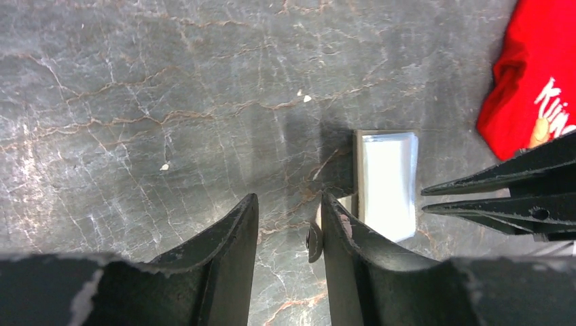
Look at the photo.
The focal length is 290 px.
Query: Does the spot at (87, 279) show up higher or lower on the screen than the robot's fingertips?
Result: lower
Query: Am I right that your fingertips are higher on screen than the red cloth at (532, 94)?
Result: no
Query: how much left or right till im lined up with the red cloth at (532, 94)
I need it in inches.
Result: 13 in right
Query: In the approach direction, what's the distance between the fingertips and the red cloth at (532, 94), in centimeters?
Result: 25 cm
